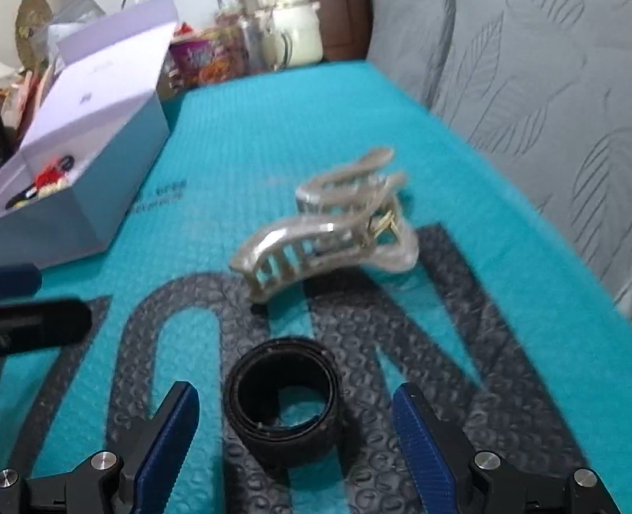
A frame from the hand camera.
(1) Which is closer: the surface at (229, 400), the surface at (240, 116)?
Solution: the surface at (229, 400)
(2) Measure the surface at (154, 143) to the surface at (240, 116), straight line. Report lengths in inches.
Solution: ~3.9 inches
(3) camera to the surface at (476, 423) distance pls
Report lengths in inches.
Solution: ~4.4 inches
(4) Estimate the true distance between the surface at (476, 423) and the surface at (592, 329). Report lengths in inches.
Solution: ~2.9 inches
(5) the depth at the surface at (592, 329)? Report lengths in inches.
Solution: ~5.0 inches
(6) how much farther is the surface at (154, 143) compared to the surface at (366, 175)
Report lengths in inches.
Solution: ~5.6 inches
